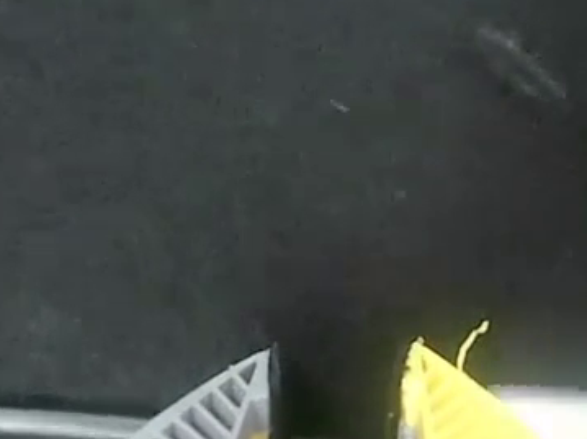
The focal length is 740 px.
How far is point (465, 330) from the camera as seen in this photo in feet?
0.420

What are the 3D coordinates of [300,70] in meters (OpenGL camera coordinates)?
(0.001, 0.025, -0.128)

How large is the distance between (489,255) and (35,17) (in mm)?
85

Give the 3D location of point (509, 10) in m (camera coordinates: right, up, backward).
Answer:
(0.038, 0.036, -0.130)

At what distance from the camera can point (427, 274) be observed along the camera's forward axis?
12.8cm

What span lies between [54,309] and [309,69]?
0.058 metres

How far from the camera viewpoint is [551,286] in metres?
0.129

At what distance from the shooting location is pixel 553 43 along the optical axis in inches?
5.12

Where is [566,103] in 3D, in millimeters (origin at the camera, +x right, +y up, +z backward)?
(48, 20, -130)

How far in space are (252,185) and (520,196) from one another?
0.154 feet

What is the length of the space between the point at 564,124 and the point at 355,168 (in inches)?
1.50

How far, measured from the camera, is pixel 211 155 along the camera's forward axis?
127mm

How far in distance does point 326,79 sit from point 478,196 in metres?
0.033

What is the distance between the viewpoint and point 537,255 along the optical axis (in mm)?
129

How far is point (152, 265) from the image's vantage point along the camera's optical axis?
0.126 meters

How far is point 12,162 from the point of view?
127 mm

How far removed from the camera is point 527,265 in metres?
0.129
